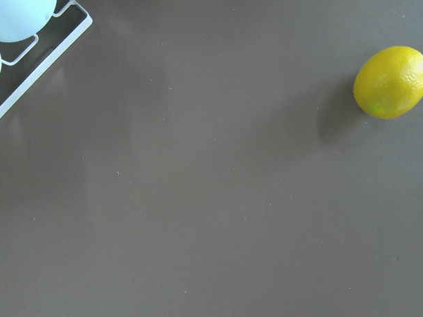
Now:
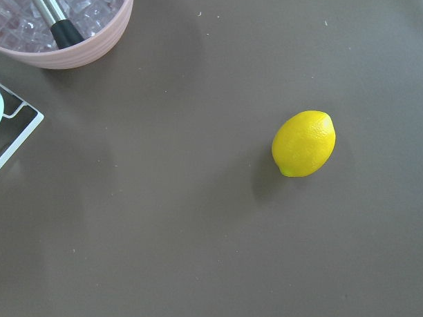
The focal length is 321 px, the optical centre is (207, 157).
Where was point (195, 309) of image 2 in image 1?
[240, 248]
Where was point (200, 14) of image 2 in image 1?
out of view
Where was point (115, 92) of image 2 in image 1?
[175, 2]
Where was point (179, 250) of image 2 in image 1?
[229, 187]
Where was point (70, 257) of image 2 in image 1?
[114, 180]
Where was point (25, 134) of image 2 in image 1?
[71, 38]
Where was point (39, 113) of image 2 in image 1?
[88, 16]
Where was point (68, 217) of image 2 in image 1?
[114, 137]
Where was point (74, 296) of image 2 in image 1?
[115, 219]
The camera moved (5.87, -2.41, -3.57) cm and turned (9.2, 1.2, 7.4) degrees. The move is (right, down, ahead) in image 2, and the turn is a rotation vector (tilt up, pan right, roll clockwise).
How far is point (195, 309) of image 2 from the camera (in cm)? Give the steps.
In image 1: (240, 248)
Lens distortion: small
Without the rotation = (240, 248) rotated by (-9.2, -1.2, -7.4) degrees = (251, 301)
Parallax in x = 251 - 195 = 56 px
Pixels from centre = 251 - 207 = 44 px
Depth = (focal length * move right - pixels from centre * move ahead) / parallax = (321 * 5.87 - 44 * (-3.57)) / 56 = (1884.27 - (-157.08)) / 56 = 2041.35 / 56 = 36.5 cm
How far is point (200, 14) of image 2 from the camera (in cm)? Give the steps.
In image 1: out of view, so can't triangulate
Estimated depth ≈ 45.9 cm
